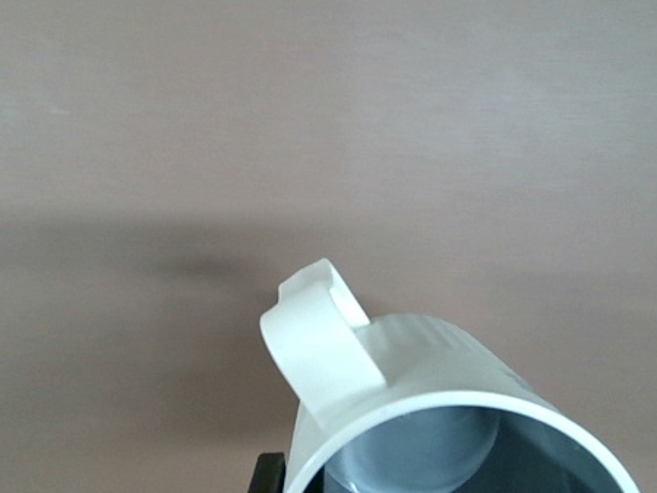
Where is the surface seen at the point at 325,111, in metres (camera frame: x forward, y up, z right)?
(0.299, 0.070, -0.002)

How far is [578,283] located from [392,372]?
200 mm

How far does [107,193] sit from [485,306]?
0.215 metres

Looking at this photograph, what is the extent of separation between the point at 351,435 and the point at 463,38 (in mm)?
234

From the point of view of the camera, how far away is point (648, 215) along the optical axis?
299 millimetres

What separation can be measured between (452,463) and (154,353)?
185 millimetres

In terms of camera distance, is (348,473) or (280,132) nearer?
(348,473)

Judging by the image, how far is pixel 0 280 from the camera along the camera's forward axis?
1.042 feet

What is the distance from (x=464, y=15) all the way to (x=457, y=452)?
211 millimetres

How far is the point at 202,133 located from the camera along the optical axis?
0.303 metres

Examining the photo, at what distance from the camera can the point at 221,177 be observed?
30.5cm

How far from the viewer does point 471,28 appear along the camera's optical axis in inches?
11.44

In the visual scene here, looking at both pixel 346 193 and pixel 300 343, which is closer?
pixel 300 343

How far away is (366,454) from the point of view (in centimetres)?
21.0

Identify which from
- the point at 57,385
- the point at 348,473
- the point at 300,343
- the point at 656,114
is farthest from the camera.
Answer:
the point at 57,385

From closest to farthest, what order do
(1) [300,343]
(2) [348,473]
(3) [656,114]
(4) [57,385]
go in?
1. (1) [300,343]
2. (2) [348,473]
3. (3) [656,114]
4. (4) [57,385]

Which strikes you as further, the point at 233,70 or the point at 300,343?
the point at 233,70

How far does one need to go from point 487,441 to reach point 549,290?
0.126 meters

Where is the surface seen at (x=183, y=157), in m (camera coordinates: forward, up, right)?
(0.305, 0.047, -0.077)

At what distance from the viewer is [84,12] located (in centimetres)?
29.7

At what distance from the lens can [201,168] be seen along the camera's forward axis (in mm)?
305

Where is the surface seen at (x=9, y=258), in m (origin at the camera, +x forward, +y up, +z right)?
(0.316, -0.007, -0.179)

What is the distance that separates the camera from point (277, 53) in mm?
296
